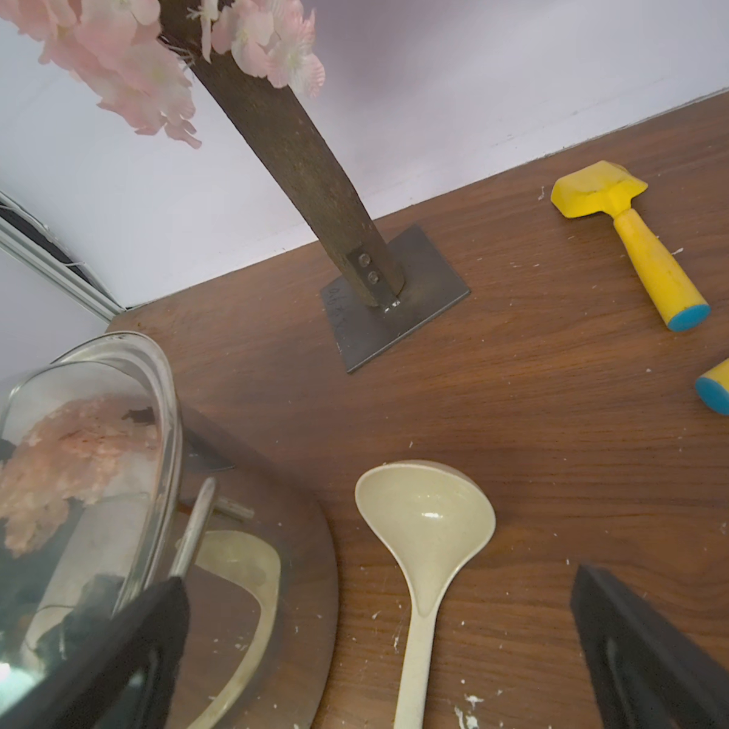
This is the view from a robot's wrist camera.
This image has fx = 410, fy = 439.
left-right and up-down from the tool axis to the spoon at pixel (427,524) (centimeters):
right: 4.2, then down: 12.5
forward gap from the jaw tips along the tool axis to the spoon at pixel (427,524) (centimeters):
14.2
